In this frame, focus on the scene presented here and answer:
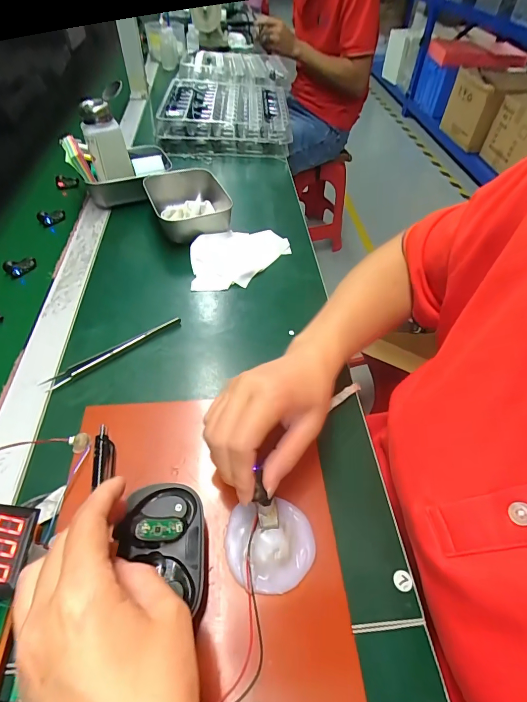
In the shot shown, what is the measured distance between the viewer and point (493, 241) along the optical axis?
268 mm

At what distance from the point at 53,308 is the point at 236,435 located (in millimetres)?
303

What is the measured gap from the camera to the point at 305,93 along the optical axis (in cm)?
103.4

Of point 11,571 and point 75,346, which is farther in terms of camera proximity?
point 75,346

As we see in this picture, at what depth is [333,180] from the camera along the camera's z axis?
1570 millimetres

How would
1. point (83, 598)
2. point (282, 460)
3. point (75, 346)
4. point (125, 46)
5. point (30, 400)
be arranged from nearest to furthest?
point (83, 598)
point (282, 460)
point (30, 400)
point (75, 346)
point (125, 46)

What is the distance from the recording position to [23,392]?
0.352m

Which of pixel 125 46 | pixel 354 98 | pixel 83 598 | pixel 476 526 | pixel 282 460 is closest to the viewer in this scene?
pixel 83 598

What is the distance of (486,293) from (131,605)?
0.270 metres

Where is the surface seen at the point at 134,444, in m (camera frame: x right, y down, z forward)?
(-0.108, 0.078, 0.312)

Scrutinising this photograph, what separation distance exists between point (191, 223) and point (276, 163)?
11.68 inches

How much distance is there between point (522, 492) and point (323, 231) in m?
1.636

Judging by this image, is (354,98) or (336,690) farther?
(354,98)

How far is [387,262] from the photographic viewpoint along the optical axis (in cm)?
39.3

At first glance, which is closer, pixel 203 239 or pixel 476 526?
pixel 476 526

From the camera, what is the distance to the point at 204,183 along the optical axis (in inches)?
20.98

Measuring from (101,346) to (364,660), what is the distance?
0.349m

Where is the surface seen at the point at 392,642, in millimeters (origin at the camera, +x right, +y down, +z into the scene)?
(85, 193, 248)

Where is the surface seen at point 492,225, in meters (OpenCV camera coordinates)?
(0.163, -0.089, 0.267)

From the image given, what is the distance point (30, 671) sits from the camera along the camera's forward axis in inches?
5.76

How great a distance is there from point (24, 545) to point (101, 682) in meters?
0.120

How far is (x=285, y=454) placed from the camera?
264mm

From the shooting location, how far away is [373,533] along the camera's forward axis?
0.946 ft
